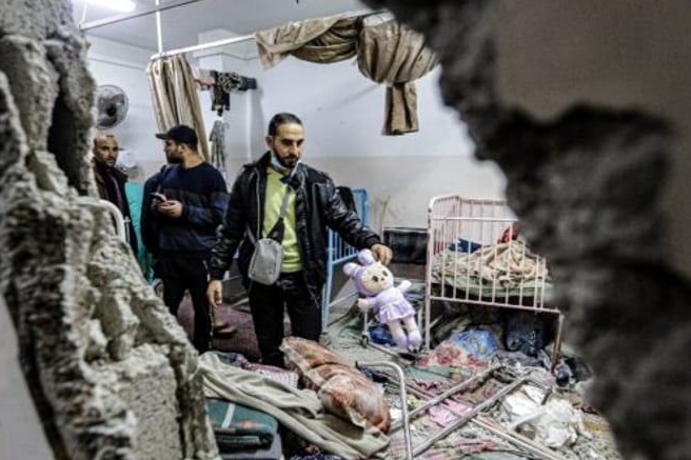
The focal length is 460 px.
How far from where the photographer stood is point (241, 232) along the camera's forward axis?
7.25 feet

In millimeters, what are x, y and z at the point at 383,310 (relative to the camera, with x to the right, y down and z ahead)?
(205, 439, 2497)

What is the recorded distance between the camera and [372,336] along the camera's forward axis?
3261 millimetres

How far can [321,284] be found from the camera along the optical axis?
224cm

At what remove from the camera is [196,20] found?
4390mm

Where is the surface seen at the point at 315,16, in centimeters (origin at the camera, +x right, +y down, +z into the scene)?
(-29, -199, 436)

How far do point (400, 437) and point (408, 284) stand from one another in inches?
35.1

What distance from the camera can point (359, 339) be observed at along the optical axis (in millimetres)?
3271

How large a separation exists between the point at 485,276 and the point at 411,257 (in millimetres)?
988

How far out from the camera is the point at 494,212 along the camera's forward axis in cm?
393

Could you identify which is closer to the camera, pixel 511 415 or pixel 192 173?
pixel 511 415

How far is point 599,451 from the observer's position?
1923 mm

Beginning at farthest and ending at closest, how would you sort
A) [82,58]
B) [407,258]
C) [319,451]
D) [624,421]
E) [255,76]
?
1. [255,76]
2. [407,258]
3. [319,451]
4. [82,58]
5. [624,421]

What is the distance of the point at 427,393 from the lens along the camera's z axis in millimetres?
2342

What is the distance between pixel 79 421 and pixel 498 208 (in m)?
3.77

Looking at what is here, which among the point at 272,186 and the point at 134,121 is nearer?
the point at 272,186

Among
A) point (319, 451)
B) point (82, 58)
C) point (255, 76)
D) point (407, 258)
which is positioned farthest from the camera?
point (255, 76)

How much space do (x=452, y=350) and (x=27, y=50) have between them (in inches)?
107

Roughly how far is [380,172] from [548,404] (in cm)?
274

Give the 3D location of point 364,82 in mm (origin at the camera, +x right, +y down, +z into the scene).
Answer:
(176, -1394, 4433)

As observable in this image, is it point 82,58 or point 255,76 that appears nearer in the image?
point 82,58

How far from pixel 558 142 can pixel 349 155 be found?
4.35 meters

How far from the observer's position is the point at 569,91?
0.28 m
